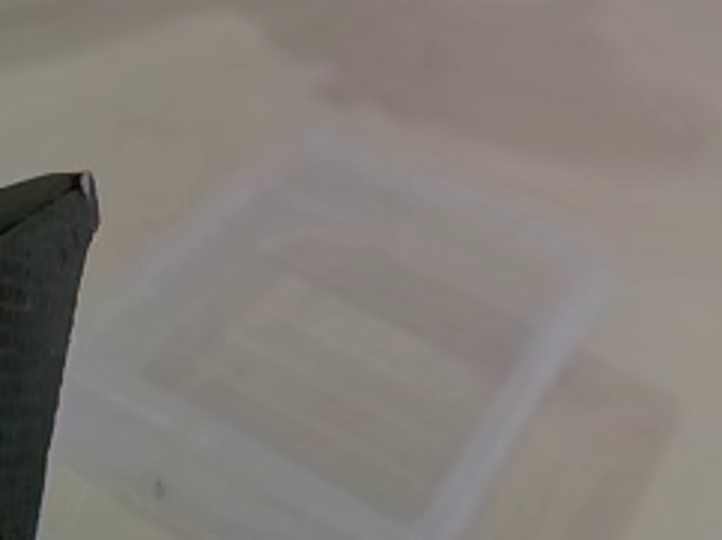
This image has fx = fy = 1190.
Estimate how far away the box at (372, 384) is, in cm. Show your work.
Actual size ≈ 10.9 cm
Opposite edges: (155, 254), (503, 463)
Size in pixels = √((503 - 155)² + (463 - 254)²) = 406 px
Distance from the camera = focal length × actual size / size in pixels = 1190 × 10.9 / 406 = 31.9 cm
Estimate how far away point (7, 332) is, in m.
0.082
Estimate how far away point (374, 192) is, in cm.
36.0
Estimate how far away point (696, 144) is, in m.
0.421
